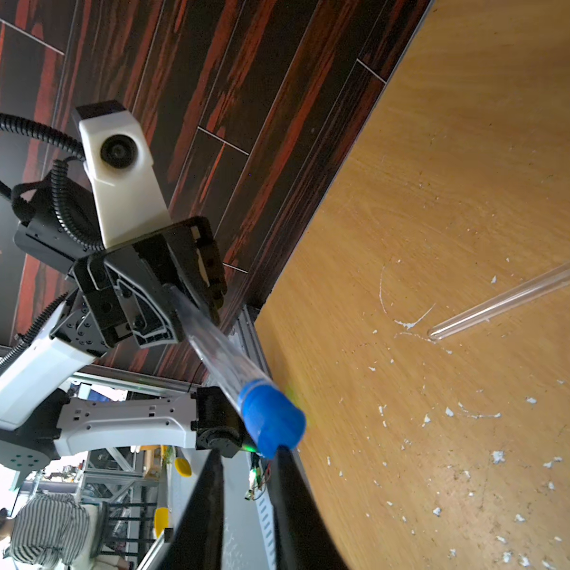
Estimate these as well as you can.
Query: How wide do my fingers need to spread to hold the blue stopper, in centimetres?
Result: 2.0 cm
